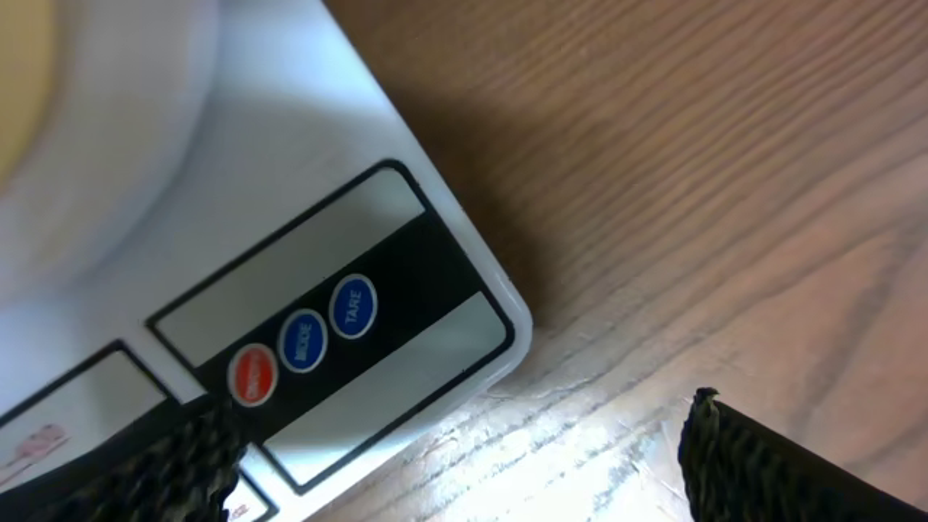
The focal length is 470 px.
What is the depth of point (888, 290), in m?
0.149
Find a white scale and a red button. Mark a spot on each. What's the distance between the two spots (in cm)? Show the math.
White scale: at (300, 295), depth ≈ 10.8 cm
Red button: at (253, 369), depth ≈ 10.9 cm
Gap across the image ≈ 2.1 cm
Depth gap = 10.9 − 10.8 = 0.1 cm
Distance = √(gap across the image² + depth gap²) = √(2.1² + 0.1²) = 2.1 cm
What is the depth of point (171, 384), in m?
0.106
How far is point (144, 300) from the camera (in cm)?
10.3
